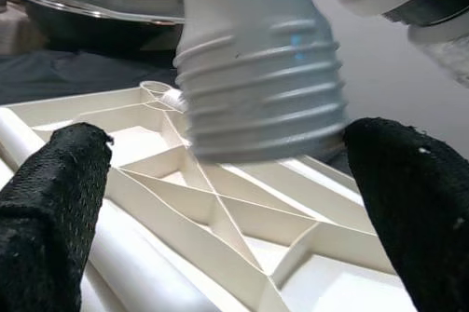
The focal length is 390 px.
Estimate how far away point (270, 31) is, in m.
0.10
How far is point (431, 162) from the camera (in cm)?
7.1
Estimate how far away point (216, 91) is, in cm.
10.6
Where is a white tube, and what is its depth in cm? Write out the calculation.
Location: (256, 63)
Edge pixels: (185, 24), (315, 8)
Span in the image = sqrt((315 - 185)^2 + (24 - 8)^2) = 131 px
Physical span: about 3.7 cm
Depth = focal length * physical span / span in the image = 390 * 3.7 / 131 = 11.0 cm
